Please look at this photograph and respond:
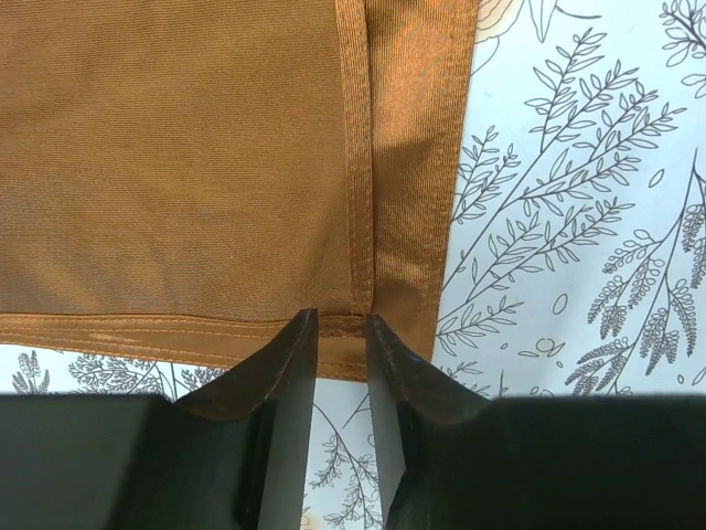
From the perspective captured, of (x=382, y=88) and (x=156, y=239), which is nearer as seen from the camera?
(x=382, y=88)

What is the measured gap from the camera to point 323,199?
0.463ft

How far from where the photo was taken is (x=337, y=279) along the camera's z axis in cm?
15.2

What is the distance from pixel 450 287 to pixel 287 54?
9.0cm

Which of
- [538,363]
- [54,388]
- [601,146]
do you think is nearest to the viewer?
[601,146]

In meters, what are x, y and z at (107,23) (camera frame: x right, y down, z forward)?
(-0.072, -0.074, 0.129)

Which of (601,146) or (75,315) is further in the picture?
(75,315)

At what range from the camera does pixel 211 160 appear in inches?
5.57

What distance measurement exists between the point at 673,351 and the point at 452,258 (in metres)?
0.08

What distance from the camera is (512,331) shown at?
15.2 cm

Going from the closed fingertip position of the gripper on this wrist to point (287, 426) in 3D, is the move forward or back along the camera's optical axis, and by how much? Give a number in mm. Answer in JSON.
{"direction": "back", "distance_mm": 61}

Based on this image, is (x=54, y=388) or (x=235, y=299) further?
(x=54, y=388)

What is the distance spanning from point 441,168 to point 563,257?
0.163ft

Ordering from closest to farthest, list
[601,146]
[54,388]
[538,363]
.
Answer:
1. [601,146]
2. [538,363]
3. [54,388]

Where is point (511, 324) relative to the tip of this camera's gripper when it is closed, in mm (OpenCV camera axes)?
(60, 1, 1)

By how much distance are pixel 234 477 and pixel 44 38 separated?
14.9 centimetres

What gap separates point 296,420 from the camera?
10.5cm

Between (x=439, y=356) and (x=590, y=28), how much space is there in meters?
0.11

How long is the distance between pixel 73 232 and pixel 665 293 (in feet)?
0.68

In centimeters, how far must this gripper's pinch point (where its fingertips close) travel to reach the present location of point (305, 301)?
1.6

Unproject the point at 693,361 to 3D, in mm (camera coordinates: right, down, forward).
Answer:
(120, 32, 147)

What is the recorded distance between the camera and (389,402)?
0.09 m

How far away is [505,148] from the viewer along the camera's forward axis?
0.13 meters

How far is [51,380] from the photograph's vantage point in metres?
0.19

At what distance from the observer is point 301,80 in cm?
12.8

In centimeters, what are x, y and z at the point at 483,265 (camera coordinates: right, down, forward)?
(4.6, -0.1, 14.4)

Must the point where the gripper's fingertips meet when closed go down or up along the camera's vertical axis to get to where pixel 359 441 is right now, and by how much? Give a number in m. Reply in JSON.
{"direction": "down", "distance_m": 0.054}
